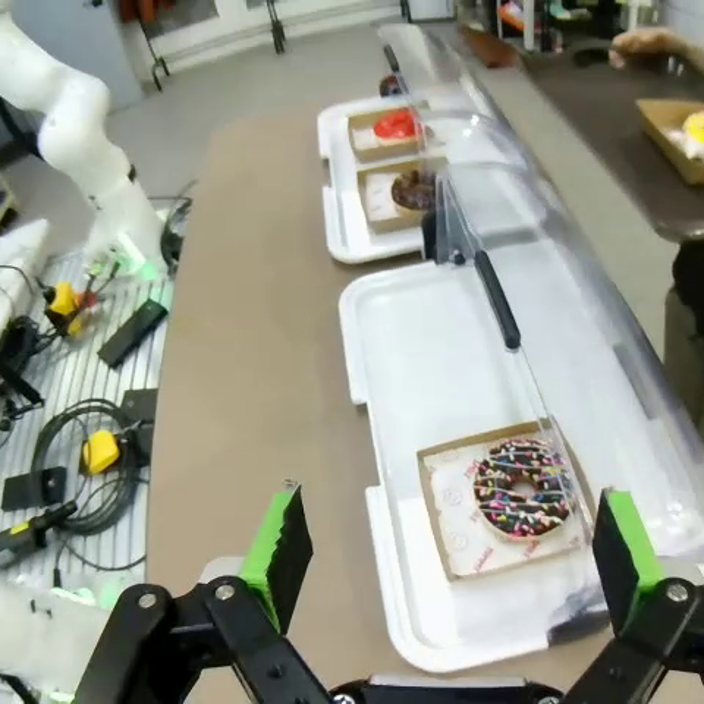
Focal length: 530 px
the donut located at (525, 461) width across = 8 centimeters.
the donut located at (525, 461) depth value = 47 centimeters.
the cardboard box located at (665, 116) depth from viewpoint = 47 centimeters.
